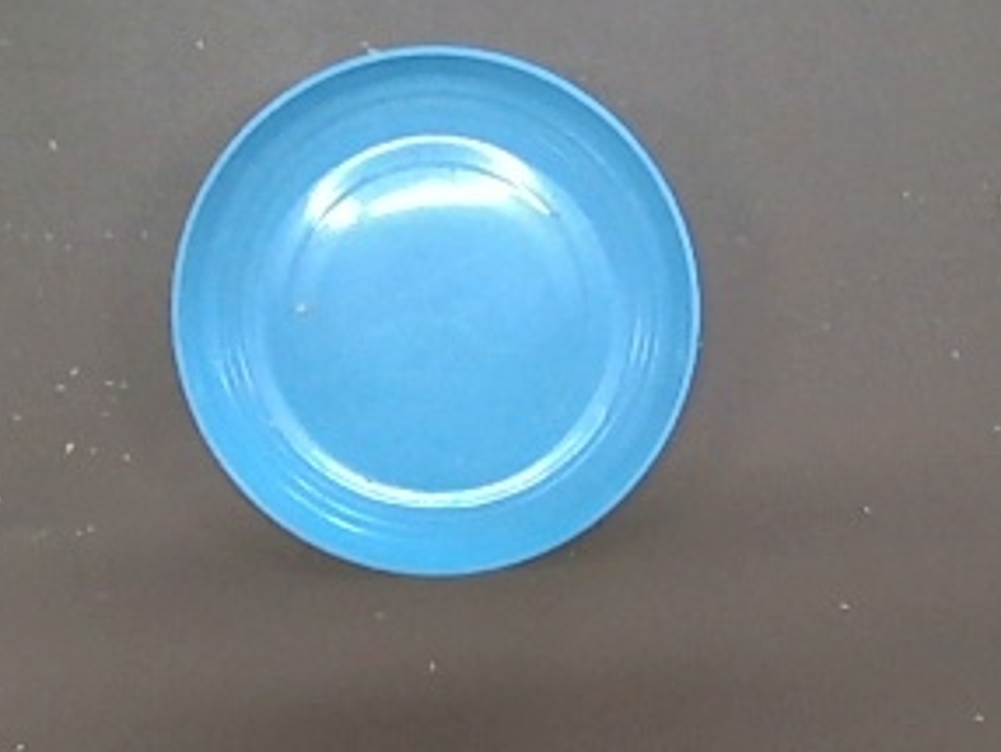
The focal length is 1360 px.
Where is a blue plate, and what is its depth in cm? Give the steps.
Pixel: (432, 288)
Edge pixels: (173, 311), (698, 311)
Span in the image = 698 - 173 = 525 px
Real span ≈ 19.9 cm
Distance = focal length · real span / span in the image = 1360 · 19.9 / 525 = 51.6 cm
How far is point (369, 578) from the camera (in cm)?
55.5
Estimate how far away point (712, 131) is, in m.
0.528
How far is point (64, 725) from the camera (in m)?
0.563
